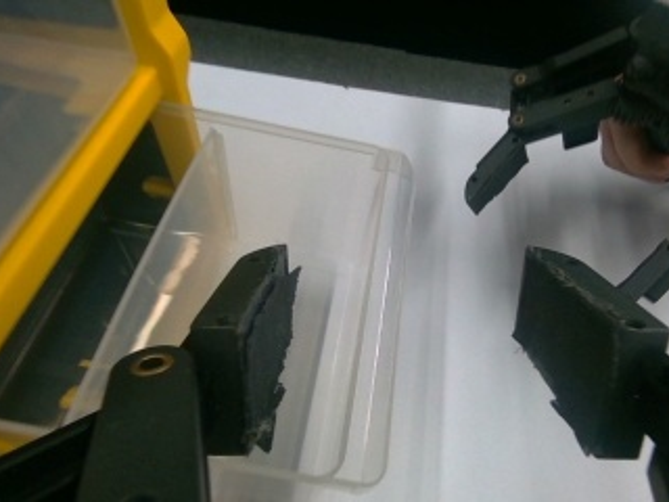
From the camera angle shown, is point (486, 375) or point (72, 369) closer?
point (72, 369)

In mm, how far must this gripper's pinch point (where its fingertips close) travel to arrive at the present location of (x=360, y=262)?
155

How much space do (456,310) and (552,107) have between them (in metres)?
0.117

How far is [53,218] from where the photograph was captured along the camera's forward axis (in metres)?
0.127

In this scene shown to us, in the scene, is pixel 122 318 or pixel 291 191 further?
pixel 291 191

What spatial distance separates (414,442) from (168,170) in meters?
0.169

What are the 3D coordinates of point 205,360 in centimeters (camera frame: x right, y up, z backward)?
(-2.0, -1.7, -7.2)

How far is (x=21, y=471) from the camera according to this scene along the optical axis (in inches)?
2.28

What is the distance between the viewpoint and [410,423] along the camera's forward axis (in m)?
0.216

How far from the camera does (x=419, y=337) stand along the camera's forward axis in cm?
24.2

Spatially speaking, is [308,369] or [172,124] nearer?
[172,124]

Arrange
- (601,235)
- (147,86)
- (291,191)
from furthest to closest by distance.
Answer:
(601,235), (291,191), (147,86)

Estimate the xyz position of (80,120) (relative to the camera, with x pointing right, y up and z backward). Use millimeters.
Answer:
(-76, 40, -141)

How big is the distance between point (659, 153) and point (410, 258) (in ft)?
0.458

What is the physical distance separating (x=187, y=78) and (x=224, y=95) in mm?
179

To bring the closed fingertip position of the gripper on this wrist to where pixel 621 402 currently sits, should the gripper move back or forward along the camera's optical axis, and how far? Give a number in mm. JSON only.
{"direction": "back", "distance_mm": 43}

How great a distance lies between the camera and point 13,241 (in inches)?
4.70

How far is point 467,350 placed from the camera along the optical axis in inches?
9.41

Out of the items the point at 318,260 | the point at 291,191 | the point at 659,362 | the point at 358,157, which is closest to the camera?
the point at 659,362

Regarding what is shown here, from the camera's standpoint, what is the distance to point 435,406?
0.221 m

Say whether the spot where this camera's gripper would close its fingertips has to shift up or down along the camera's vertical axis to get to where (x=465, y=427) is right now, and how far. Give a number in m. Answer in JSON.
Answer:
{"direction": "down", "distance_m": 0.080}

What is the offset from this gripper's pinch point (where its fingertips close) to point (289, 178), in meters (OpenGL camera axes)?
(-0.038, 0.039, -0.094)

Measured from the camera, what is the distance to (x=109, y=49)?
6.11 inches

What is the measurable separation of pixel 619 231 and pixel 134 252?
0.300m

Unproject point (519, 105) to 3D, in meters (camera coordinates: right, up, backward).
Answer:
(0.095, 0.074, -0.225)

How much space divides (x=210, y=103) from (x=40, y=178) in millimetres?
232

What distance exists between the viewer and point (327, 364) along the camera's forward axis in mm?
231
